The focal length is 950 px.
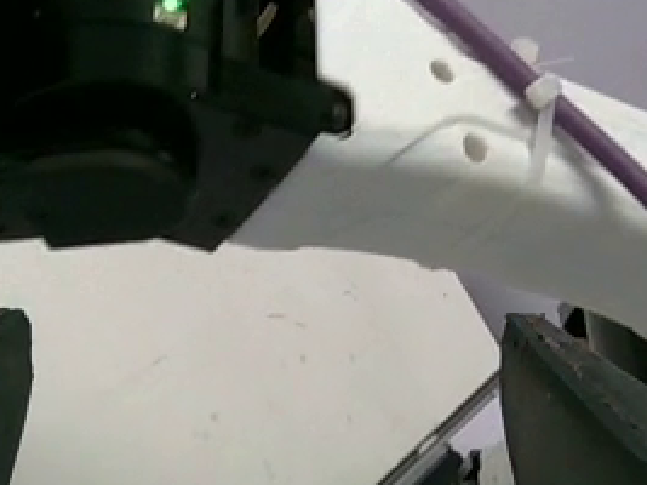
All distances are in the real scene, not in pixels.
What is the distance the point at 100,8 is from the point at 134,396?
16.54 inches

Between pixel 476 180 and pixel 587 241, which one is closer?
pixel 476 180

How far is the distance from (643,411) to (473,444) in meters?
0.71

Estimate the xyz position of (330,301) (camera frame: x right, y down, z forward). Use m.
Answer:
(0.005, 0.046, 0.745)

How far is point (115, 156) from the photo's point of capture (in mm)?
199

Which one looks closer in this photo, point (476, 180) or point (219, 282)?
point (476, 180)

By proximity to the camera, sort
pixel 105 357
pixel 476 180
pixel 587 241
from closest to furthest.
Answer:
pixel 476 180, pixel 587 241, pixel 105 357

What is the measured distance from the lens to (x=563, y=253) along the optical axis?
275mm

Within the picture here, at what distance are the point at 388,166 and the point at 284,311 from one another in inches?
18.96

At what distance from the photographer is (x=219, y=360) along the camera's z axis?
0.64 metres

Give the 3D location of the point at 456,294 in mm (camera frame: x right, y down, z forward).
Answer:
(119, 46, 861)

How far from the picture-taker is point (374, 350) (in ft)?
2.48

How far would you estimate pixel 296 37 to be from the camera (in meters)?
0.22

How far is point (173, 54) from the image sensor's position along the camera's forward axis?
20.0 centimetres

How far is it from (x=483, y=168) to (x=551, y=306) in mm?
678

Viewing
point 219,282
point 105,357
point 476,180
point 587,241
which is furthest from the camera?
point 219,282

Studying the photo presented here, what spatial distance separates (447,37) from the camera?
27.7cm

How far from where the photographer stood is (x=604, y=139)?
10.09 inches

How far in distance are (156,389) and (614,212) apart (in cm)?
39.7

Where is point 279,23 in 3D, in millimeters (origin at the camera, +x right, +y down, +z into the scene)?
(-11, -53, 228)

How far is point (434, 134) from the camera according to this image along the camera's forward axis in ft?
0.77

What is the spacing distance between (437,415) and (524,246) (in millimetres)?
520
